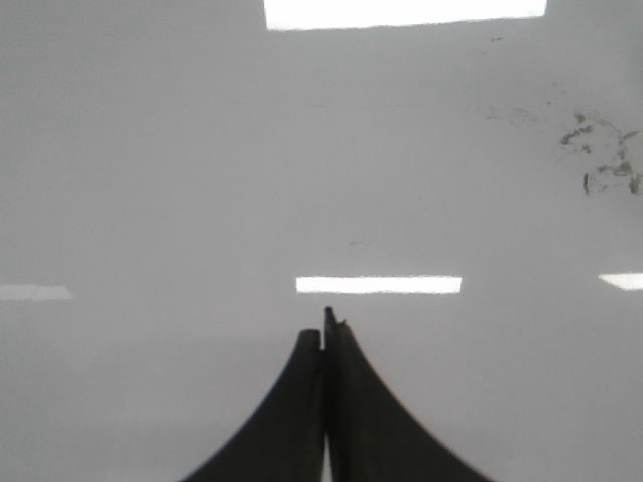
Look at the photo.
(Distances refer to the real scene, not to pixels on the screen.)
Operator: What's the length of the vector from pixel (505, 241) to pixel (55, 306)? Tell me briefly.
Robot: ~30.7 cm
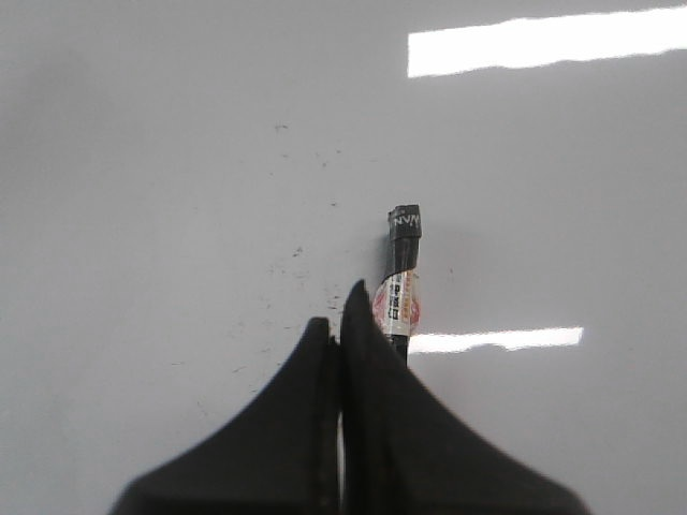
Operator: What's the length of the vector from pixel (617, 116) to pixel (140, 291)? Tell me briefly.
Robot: ~34.4 cm
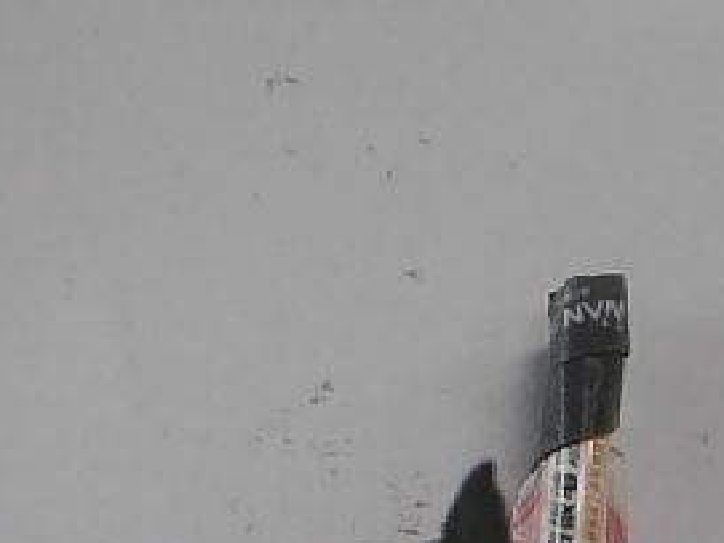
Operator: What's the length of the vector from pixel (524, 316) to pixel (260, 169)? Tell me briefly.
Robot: ~8.5 cm
